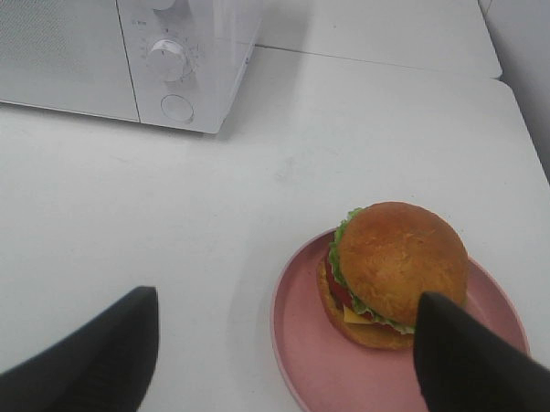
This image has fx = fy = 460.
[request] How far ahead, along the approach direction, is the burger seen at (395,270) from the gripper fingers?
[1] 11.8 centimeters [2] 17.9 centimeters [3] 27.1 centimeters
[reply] [2] 17.9 centimeters
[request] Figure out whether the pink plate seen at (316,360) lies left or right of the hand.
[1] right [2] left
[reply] [1] right
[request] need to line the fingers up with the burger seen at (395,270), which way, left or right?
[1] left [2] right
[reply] [2] right
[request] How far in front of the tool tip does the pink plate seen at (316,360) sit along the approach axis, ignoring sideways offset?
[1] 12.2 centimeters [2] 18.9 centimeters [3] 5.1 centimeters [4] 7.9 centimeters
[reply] [2] 18.9 centimeters
